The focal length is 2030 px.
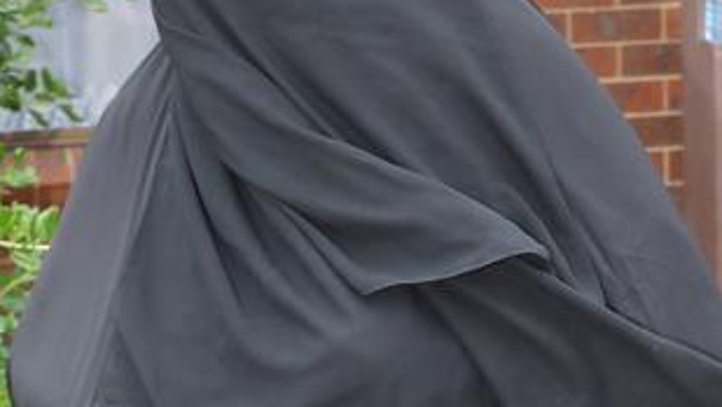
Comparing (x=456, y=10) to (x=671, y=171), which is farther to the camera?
(x=671, y=171)

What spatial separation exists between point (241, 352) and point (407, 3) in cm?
45

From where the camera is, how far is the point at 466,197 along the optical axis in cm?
235

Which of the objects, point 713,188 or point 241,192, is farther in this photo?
point 713,188

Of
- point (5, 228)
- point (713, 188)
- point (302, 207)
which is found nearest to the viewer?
point (302, 207)

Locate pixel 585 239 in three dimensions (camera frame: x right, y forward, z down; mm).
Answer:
(267, 2406, 43)

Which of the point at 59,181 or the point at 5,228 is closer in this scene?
the point at 5,228

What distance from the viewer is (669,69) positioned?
17.8ft

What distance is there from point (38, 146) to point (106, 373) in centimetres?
300

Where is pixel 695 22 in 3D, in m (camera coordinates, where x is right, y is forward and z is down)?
(0.84, 5.05, -0.45)

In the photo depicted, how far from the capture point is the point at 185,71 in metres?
2.39

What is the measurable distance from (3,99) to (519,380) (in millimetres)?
2263

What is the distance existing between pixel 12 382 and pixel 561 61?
82 centimetres

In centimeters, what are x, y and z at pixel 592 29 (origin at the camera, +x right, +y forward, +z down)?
(62, 536, -46)

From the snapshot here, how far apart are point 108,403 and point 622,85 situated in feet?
10.6

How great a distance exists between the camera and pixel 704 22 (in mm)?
4879

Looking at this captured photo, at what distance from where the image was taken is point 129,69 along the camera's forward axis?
5491mm

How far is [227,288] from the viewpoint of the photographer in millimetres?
2375

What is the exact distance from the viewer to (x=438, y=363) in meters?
2.40

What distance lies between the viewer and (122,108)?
2644 millimetres

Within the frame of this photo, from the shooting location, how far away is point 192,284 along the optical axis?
94.2 inches

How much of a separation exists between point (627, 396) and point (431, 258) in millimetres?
309

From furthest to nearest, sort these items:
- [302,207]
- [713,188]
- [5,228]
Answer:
[713,188], [5,228], [302,207]
